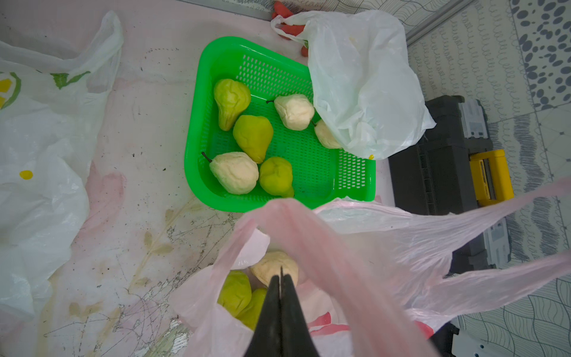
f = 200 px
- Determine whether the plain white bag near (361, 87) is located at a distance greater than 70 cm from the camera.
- no
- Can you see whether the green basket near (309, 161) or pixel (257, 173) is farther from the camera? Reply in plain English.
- The green basket near (309, 161), it's more distant.
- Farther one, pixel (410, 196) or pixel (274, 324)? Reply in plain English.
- Looks like pixel (410, 196).
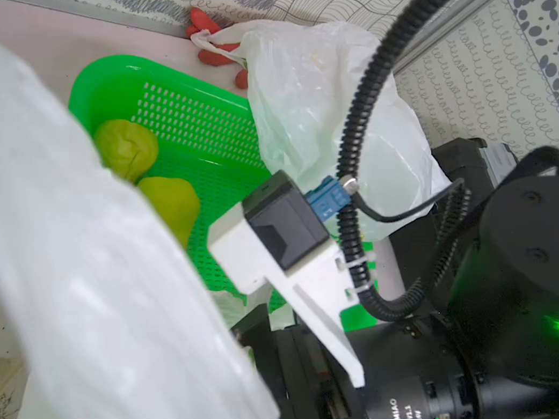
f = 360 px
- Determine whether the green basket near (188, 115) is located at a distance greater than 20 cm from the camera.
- yes
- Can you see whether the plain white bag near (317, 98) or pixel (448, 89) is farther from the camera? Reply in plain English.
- Pixel (448, 89), it's more distant.
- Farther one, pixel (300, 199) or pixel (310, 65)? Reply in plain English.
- Looks like pixel (310, 65).
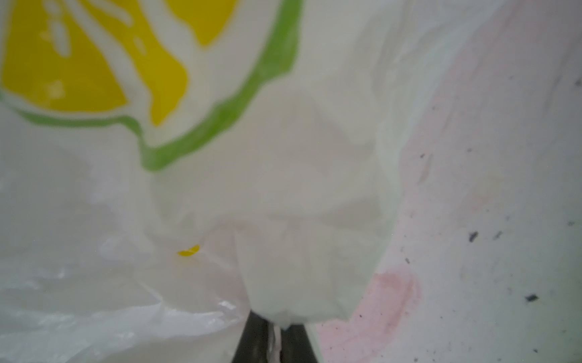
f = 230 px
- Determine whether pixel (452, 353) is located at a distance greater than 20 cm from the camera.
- no
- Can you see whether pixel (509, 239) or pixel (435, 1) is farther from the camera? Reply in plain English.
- Pixel (509, 239), it's more distant.
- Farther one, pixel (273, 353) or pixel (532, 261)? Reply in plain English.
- Looks like pixel (532, 261).
